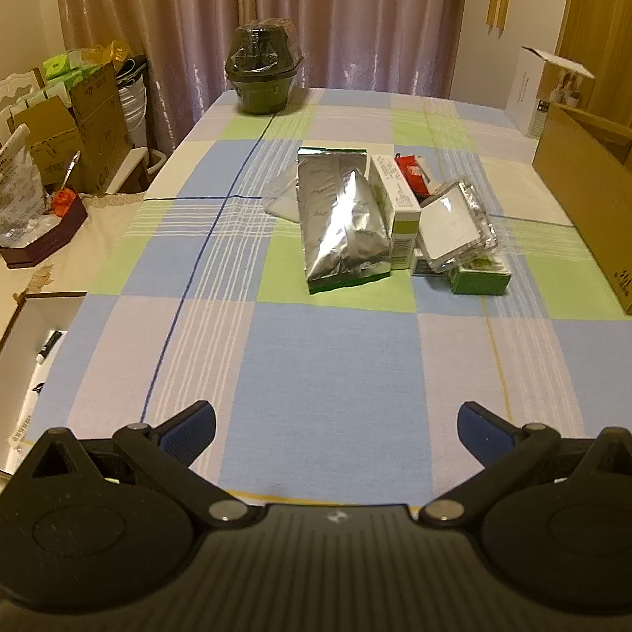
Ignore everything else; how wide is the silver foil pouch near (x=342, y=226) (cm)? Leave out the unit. 7.9
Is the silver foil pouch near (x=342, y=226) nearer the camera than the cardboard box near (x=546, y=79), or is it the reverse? silver foil pouch
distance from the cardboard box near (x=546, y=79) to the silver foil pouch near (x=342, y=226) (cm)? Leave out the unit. 57.4
